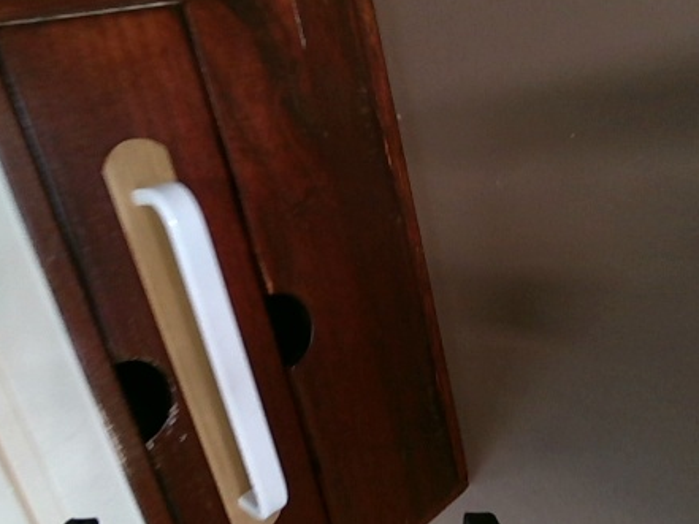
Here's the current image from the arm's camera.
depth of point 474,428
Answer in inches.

The camera is 15.9 in from point 474,428.

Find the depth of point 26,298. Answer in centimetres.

24.1 cm from the camera.

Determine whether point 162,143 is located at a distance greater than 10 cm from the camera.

yep

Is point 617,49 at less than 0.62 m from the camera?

yep

